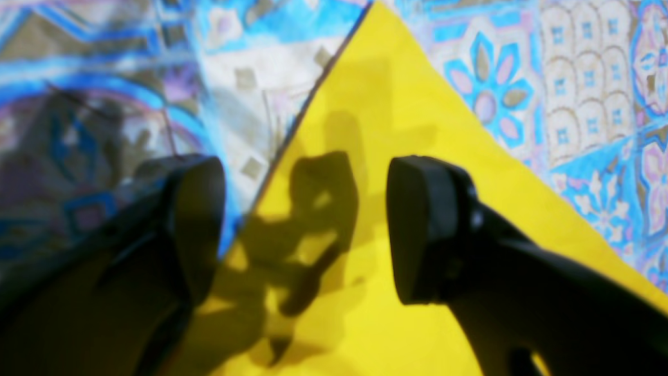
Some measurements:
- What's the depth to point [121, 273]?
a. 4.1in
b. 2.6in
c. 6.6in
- b. 2.6in
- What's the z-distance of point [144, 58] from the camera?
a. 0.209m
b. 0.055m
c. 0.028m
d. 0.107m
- d. 0.107m
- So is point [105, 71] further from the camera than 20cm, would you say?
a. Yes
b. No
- b. No
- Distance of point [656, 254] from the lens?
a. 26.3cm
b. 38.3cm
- a. 26.3cm
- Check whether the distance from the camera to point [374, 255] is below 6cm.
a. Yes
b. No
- b. No
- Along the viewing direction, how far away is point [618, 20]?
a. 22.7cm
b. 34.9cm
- a. 22.7cm
